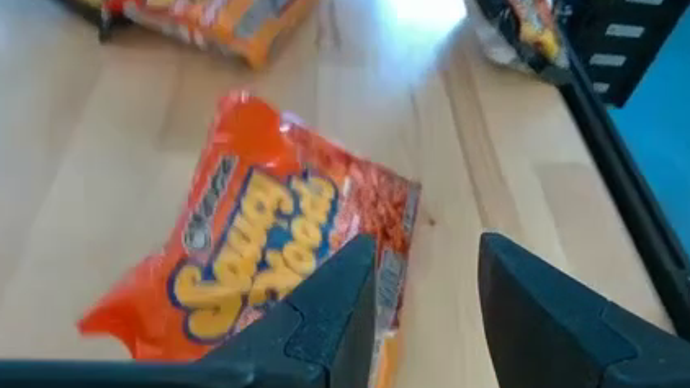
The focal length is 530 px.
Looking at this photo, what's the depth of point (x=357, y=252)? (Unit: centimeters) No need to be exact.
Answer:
9 cm.
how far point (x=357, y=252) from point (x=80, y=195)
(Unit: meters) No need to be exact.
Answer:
0.24 m.
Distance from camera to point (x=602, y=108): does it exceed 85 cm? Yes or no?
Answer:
No.
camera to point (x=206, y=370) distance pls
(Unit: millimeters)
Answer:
37 mm.
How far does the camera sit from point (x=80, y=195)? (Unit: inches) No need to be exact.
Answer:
11 in.
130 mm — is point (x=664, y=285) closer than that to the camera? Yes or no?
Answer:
No.
